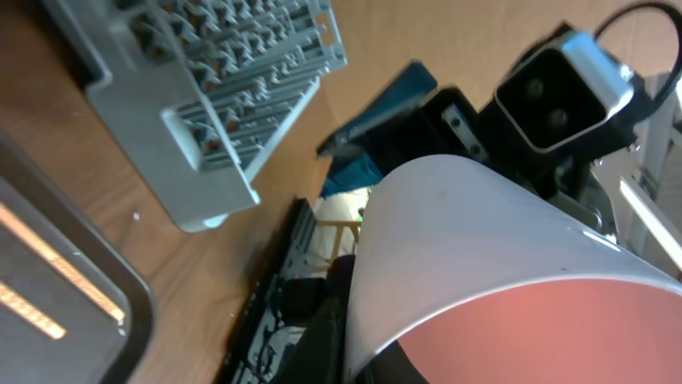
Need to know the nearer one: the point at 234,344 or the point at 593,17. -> It's the point at 234,344.
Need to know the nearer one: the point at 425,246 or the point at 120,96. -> It's the point at 425,246.
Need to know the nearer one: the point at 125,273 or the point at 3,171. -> It's the point at 3,171.
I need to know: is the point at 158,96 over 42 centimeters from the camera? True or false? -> false
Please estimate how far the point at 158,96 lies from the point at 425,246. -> Close to 27.7 centimeters.
